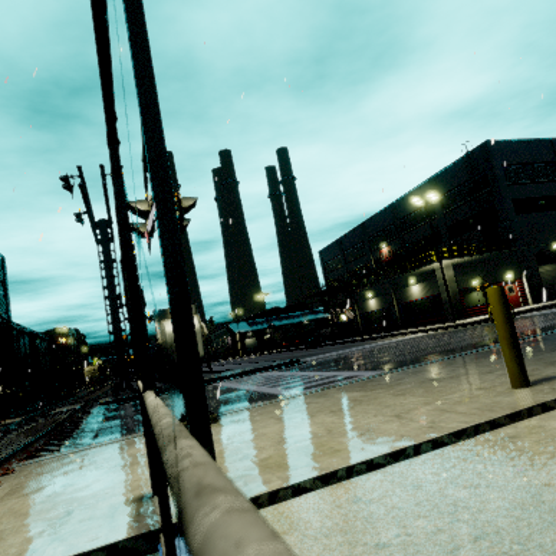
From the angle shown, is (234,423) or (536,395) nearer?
(536,395)

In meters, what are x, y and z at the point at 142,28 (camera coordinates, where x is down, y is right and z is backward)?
(-2.46, -1.31, -4.55)

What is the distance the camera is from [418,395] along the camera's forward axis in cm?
609

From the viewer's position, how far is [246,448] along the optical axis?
16.7 ft

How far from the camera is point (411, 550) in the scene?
2314 mm

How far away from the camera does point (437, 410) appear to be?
4.96 m

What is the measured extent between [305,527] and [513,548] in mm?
1244

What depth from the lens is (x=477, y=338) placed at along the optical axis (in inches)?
689

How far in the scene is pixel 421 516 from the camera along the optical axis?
2.68m

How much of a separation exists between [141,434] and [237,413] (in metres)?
1.62

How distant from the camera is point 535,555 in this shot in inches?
79.6

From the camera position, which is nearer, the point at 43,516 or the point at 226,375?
the point at 43,516

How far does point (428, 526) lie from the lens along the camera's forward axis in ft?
8.30

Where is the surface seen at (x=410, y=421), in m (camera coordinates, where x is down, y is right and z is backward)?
(1.48, 1.38, -4.70)

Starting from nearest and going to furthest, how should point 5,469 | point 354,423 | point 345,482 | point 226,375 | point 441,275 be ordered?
point 345,482, point 354,423, point 5,469, point 226,375, point 441,275

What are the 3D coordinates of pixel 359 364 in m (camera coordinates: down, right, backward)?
(3.17, 3.07, -16.83)

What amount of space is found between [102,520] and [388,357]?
14.9 metres

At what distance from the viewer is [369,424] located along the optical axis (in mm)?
4977

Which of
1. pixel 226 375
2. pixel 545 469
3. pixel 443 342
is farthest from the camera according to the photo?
pixel 226 375

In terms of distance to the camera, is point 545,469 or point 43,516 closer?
point 545,469

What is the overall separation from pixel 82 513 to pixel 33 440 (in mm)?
6275

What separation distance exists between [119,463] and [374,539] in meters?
4.22

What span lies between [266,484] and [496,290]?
3.45 m
